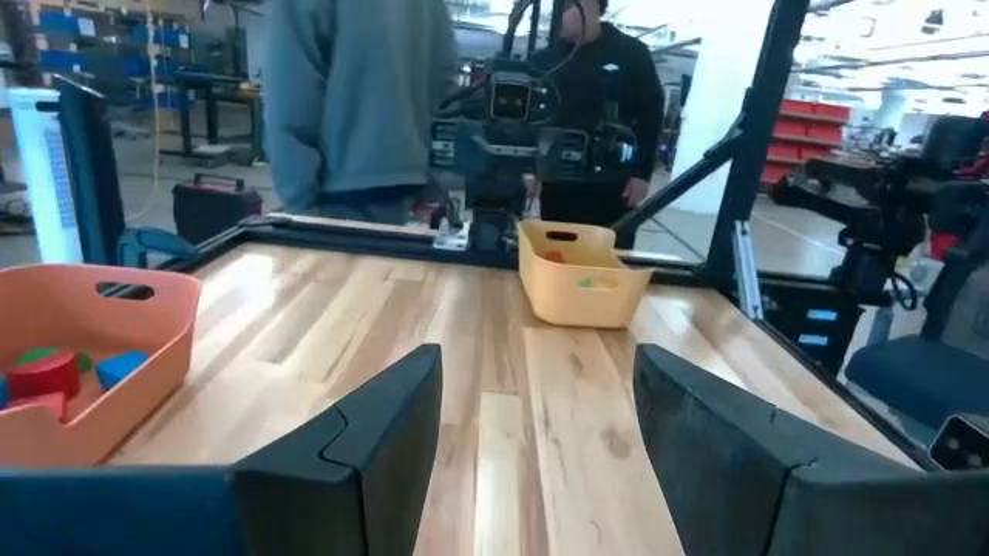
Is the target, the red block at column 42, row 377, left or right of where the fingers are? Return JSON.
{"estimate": "left"}
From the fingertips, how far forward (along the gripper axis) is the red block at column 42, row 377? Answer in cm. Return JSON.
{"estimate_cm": 20.0}
